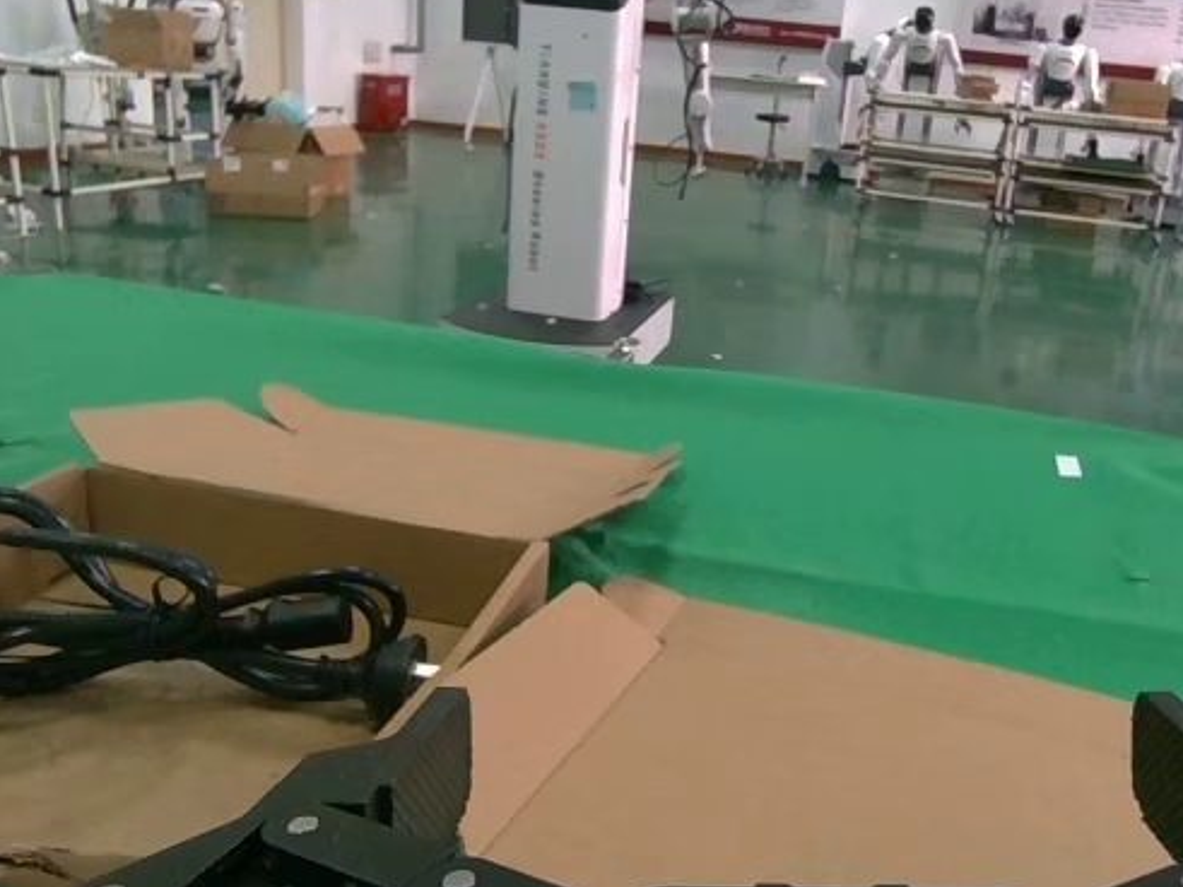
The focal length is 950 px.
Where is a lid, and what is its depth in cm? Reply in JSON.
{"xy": [550, 473], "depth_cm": 59.9}
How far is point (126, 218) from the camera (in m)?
4.52
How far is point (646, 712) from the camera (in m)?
0.38
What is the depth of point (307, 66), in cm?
633.6
